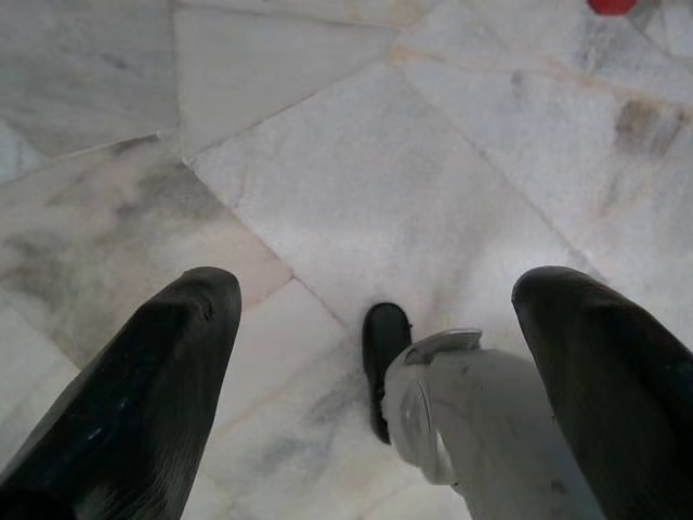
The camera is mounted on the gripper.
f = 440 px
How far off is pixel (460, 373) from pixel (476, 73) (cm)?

53.7 cm

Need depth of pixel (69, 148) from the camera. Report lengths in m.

0.629 m

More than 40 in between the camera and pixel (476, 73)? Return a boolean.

false

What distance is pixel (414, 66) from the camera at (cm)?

65.2 cm

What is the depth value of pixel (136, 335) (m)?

0.066 m

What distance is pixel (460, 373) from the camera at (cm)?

27.1 cm

